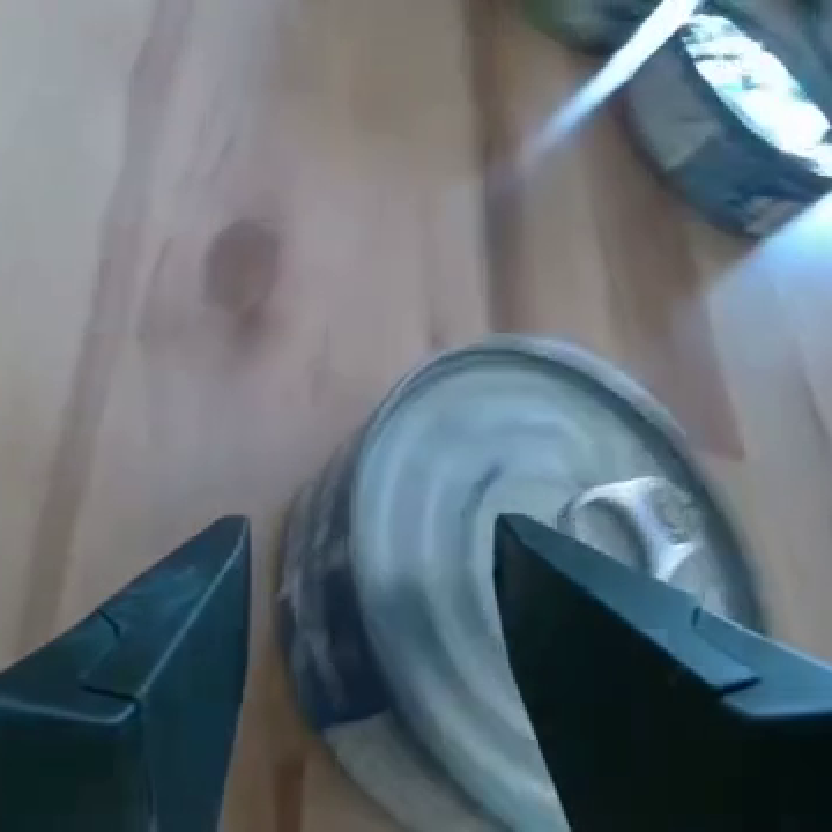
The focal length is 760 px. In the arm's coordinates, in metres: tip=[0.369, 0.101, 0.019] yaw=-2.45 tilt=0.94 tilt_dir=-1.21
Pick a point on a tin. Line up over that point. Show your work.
Tin: pixel (440, 555)
Spot straight below the gripper: (372, 556)
Error right in the image ≈ 0.012 m
Error up in the image ≈ 0.002 m
Image right, in the arm's axes = (cos(yaw), sin(yaw)) = (cos(-2.45), sin(-2.45)) = (-0.770, -0.638)
Image up, in the arm's axes = (-sin(yaw), cos(yaw)) = (0.638, -0.770)
Move = error right · image right + error up · image up = 0.012 · (-0.770, -0.638) + 0.002 · (0.638, -0.770) = (-0.008, -0.009) m
New position = tip + move = (0.369, 0.101) + (-0.008, -0.009) = (0.361, 0.092) m
Distance to move = √((-0.008)² + (-0.009)²) = 0.012 m
Lined up already (within 0.02 m)? 0.012 < 0.02, so yes
